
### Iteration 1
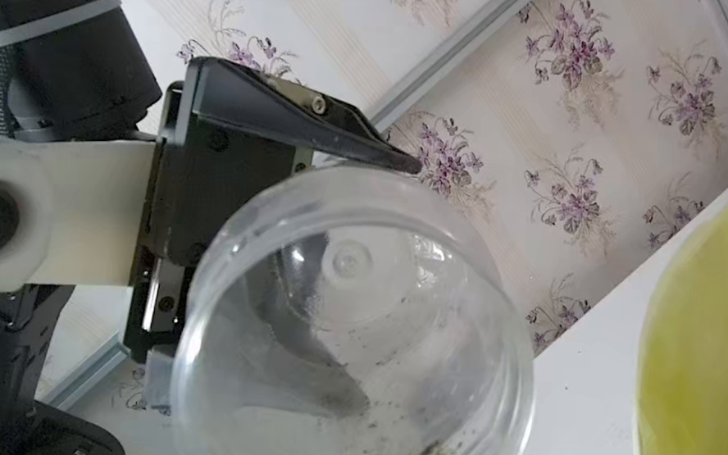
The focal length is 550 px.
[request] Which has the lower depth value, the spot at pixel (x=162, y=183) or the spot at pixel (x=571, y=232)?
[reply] The spot at pixel (x=162, y=183) is closest.
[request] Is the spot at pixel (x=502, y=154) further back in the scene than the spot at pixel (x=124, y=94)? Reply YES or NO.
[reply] YES.
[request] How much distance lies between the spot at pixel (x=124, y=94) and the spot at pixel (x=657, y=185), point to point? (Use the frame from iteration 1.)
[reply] roughly 70.5 cm
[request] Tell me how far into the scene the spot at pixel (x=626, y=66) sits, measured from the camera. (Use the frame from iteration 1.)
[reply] Depth: 69.3 cm.

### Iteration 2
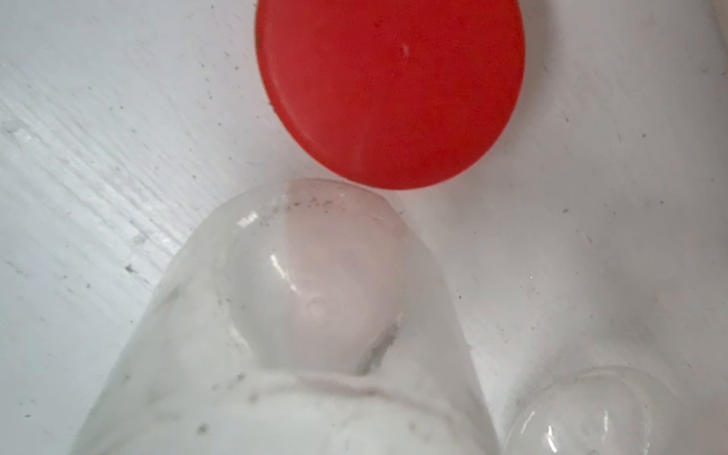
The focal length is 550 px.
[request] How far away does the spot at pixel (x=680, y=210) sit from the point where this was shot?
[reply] Estimated at 17.4 cm.
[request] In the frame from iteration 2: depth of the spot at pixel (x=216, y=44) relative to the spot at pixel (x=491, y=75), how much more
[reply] 2.8 cm.
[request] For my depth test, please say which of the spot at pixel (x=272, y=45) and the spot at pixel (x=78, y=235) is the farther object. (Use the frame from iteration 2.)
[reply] The spot at pixel (x=78, y=235), it's more distant.
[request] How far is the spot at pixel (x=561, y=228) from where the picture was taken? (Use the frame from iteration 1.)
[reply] About 76.4 cm.
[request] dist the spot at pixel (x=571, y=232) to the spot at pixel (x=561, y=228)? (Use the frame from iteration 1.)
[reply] That's roughly 1.9 cm.
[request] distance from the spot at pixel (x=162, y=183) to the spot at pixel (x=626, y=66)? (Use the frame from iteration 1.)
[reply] Around 66.3 cm.
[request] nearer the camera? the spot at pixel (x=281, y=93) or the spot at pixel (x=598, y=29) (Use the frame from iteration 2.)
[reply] Going with the spot at pixel (x=281, y=93).
